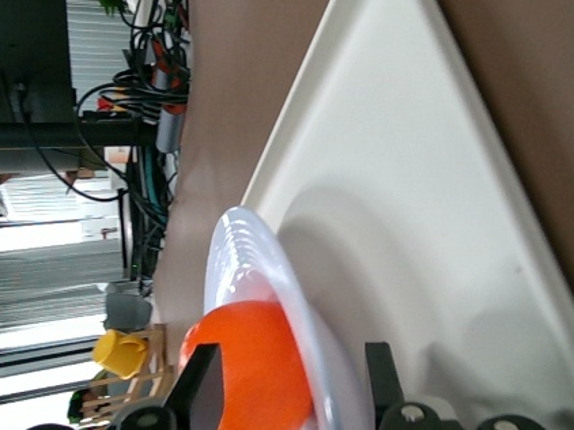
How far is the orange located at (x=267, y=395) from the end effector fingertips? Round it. Distance is 7 centimeters.
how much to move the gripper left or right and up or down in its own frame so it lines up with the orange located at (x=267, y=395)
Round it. Go 1 centimeter to the left and 4 centimeters down.
